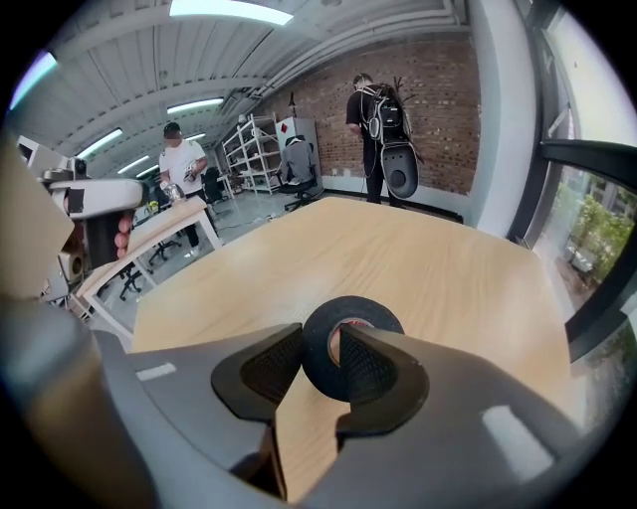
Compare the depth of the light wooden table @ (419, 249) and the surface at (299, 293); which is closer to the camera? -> the surface at (299, 293)
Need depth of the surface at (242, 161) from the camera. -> 385.4 cm
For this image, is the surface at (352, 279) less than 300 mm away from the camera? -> yes
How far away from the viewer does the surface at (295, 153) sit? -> 201.4 cm
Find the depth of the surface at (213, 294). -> 20.4 cm
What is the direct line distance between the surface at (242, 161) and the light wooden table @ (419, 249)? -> 519.8 cm
